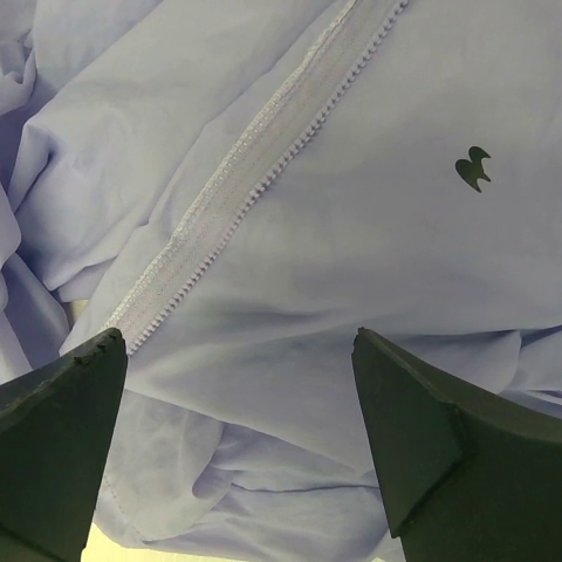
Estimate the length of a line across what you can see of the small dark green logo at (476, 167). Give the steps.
Physical size ≈ 1.4 cm
Edges: (464, 181), (488, 154)
Apparent size = sqrt((488 - 464)^2 + (181 - 154)^2) = 36 px
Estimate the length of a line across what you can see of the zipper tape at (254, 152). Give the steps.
Physical size ≈ 2.1 cm
Edges: (232, 149), (272, 180)
Apparent size = sqrt((272 - 232)^2 + (180 - 149)^2) = 51 px
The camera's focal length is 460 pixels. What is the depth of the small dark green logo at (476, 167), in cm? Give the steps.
Distance = focal length * physical size / apparent size = 460 * 1.4 / 36 = 17.9 cm
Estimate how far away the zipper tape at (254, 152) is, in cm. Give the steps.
Distance = focal length * physical size / apparent size = 460 * 2.1 / 51 = 18.9 cm
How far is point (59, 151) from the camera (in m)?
0.23
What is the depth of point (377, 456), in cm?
12.5
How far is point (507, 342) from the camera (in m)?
0.18
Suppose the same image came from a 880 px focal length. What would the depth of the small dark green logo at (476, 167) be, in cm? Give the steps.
Distance = focal length * physical size / apparent size = 880 * 1.4 / 36 = 34.2 cm
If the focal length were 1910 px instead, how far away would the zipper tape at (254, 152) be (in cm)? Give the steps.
Distance = focal length * physical size / apparent size = 1910 * 2.1 / 51 = 78.6 cm
